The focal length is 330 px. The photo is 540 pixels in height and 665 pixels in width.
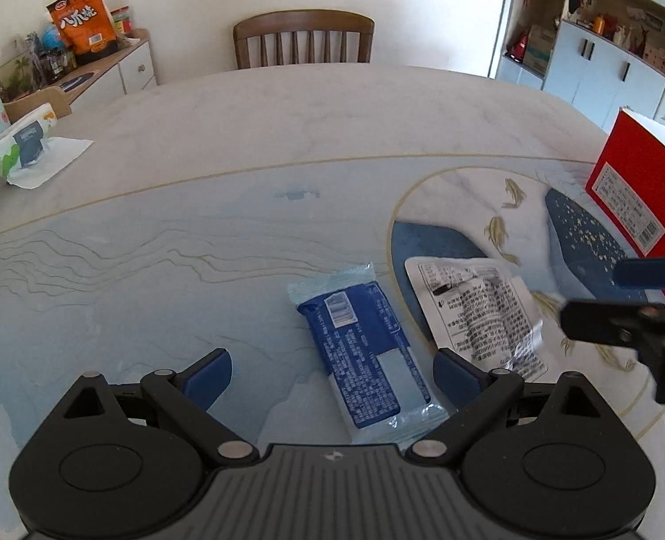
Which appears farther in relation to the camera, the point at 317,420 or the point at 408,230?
the point at 408,230

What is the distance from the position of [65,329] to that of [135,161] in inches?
7.62

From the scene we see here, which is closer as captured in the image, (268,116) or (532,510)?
(532,510)

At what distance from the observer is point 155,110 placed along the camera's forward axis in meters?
0.36

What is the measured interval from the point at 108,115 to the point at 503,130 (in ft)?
1.80

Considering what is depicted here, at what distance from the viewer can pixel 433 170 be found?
27.7 centimetres

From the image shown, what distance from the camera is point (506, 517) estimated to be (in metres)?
0.04

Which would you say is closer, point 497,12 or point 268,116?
point 268,116

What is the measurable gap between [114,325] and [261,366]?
0.10 m

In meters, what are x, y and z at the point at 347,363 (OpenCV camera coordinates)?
(0.007, 0.043, 0.150)

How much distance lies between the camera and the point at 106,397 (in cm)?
7.1

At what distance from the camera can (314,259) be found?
0.681ft

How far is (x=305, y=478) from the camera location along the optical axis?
0.05 metres

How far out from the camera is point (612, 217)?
25.4 centimetres

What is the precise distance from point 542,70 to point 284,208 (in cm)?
277.5

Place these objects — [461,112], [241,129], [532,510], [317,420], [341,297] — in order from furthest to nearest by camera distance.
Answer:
[461,112] > [241,129] > [341,297] > [317,420] > [532,510]

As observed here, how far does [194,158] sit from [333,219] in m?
0.15

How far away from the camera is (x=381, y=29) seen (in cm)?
92.9

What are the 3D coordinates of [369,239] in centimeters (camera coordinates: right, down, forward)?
(2.4, -2.0, 22.0)

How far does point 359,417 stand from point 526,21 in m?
3.19

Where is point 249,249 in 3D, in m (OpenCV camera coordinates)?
(-0.054, -0.013, 0.211)

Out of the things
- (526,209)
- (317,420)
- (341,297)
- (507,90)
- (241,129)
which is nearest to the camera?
(317,420)

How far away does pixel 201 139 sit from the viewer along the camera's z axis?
30.5 cm
